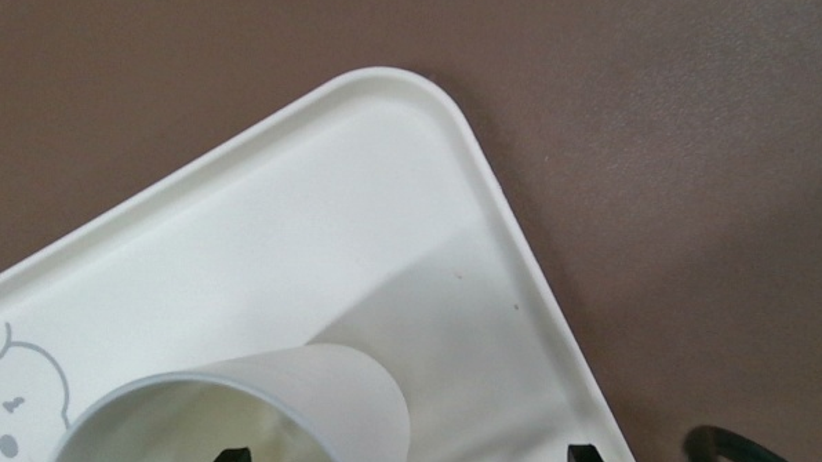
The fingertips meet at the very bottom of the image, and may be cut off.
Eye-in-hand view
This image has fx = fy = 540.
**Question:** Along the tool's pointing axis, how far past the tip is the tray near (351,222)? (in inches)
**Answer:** 1.3 in

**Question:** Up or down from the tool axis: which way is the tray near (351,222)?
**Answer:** up

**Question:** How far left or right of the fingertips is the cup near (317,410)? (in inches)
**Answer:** left: 0.8 in

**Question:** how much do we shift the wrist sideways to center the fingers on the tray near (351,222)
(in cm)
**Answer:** left: 2.2 cm

